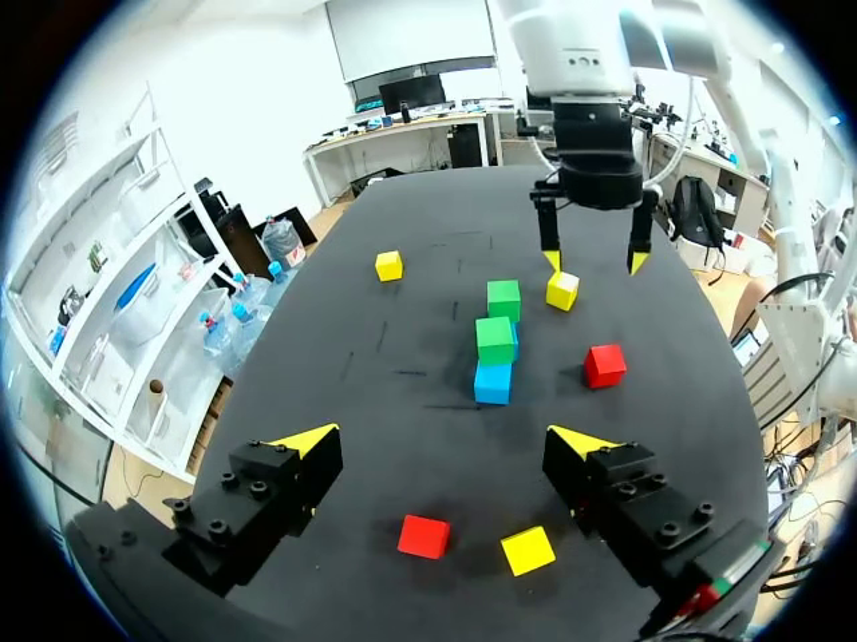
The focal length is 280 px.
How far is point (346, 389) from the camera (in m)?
0.287
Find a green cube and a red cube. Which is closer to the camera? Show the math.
Green cube: at (496, 341), depth ≈ 22.4 cm
Red cube: at (423, 538), depth ≈ 15.6 cm
Depths: 15.6 < 22.4
Closer: red cube
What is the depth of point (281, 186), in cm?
210.5
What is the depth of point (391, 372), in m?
0.294
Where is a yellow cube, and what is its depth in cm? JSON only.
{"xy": [528, 549], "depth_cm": 14.1}
